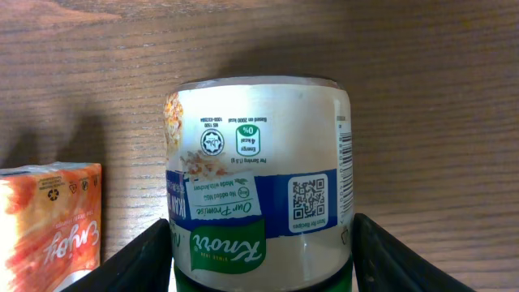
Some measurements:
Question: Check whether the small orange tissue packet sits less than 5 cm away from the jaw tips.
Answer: nope

